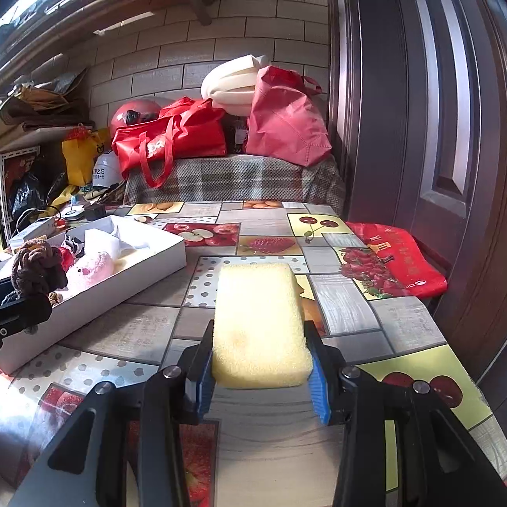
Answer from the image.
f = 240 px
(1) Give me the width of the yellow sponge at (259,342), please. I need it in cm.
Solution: 3.8 cm
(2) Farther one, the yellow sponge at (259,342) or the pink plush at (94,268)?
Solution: The pink plush
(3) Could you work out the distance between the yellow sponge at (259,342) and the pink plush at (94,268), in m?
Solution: 0.243 m
